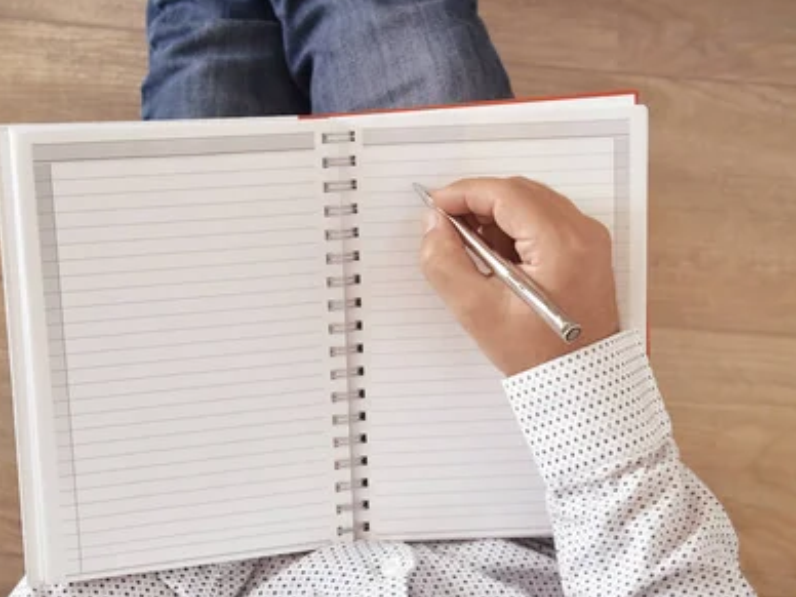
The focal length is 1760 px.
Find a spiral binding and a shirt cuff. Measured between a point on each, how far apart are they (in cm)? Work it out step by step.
Spiral binding: at (347, 333), depth ~ 89.3 cm
Shirt cuff: at (589, 409), depth ~ 84.5 cm
Difference in the image plane ~ 12.4 cm
Depth difference = 89.3 - 84.5 = 4.8 cm
Distance = sqrt(difference in the image plane**2 + depth difference**2) = sqrt(12.4**2 + 4.8**2) = 13.3 cm
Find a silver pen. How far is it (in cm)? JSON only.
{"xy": [509, 273], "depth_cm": 84.4}
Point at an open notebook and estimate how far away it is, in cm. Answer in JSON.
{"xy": [271, 331], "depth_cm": 88.3}
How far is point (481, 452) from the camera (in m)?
0.911
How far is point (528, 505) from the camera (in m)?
0.915
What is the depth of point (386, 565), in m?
0.883
